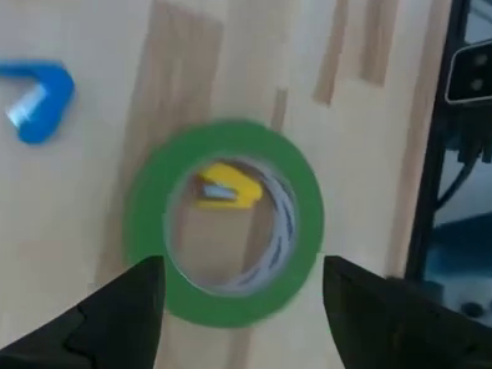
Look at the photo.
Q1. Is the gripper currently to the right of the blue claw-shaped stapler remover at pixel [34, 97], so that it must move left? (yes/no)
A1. Yes

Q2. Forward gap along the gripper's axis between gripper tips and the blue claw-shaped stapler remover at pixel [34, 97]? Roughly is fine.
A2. Approx. 4 in

